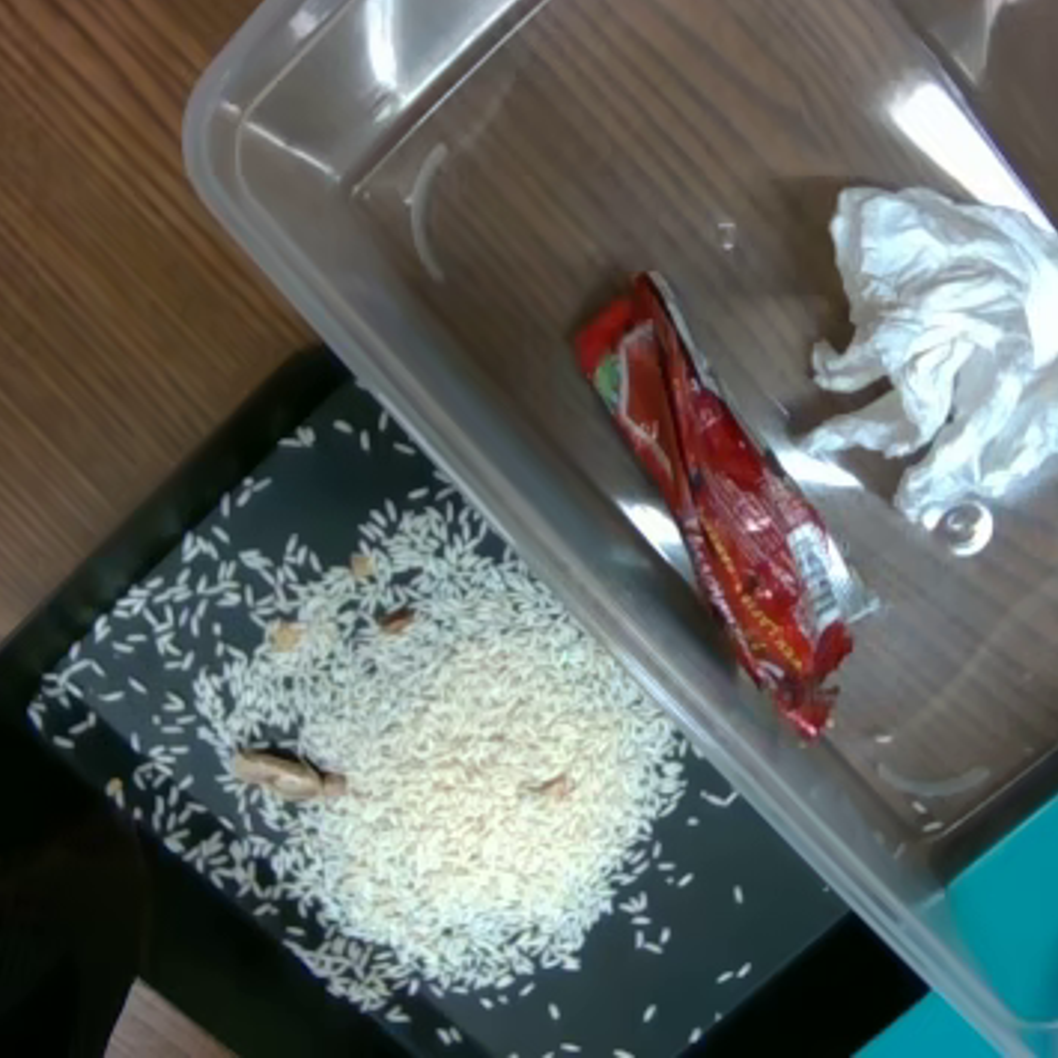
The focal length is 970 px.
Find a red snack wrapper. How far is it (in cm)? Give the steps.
Pixel: (779, 585)
Endpoints: (612, 302), (828, 673)
Size in pixels = √((828 − 612)² + (673 − 302)²) = 429 px
Real size ≈ 13.0 cm
Distance = focal length × real size ÷ size in pixels = 970 × 13.0 ÷ 429 = 29.4 cm
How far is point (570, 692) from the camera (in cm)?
31.4
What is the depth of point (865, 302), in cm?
24.2
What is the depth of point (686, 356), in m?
0.269
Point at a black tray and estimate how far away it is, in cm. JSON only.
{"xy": [4, 785], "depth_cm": 29.4}
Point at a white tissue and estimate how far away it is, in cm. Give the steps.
Pixel: (1011, 341)
Endpoints: (990, 495), (1029, 217)
Size in pixels = √((1029 − 990)² + (495 − 217)²) = 281 px
Real size ≈ 7.8 cm
Distance = focal length × real size ÷ size in pixels = 970 × 7.8 ÷ 281 = 26.9 cm
